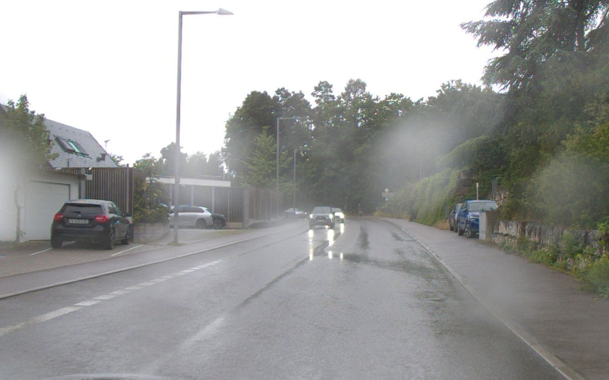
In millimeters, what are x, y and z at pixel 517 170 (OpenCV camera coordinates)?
(8707, -763, 28522)

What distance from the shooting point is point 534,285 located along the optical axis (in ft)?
44.4

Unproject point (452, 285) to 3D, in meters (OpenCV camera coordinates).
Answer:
(3.02, 1.86, 14.29)

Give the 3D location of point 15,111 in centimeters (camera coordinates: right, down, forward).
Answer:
(-931, -242, 2369)

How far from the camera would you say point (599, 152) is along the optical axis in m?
15.1

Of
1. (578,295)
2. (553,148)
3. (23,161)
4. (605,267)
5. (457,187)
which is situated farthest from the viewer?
(457,187)

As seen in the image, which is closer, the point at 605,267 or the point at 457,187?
the point at 605,267

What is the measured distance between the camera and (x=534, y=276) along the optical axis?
14984mm

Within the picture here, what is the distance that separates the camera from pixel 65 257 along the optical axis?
64.4ft

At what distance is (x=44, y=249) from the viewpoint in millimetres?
21938

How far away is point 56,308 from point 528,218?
1695cm

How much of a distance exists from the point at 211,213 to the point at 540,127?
2616 centimetres

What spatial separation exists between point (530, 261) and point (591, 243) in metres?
3.79

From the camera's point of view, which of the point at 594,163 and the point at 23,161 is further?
the point at 23,161

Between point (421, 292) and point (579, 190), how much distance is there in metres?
5.09

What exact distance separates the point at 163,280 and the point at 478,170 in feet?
111

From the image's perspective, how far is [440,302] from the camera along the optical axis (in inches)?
463

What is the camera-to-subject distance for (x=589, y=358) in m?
7.02

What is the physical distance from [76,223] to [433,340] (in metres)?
15.9

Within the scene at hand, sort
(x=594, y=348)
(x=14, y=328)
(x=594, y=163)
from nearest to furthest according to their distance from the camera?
(x=594, y=348) < (x=14, y=328) < (x=594, y=163)

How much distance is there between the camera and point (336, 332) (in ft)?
28.7

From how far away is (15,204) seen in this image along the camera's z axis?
2335 centimetres
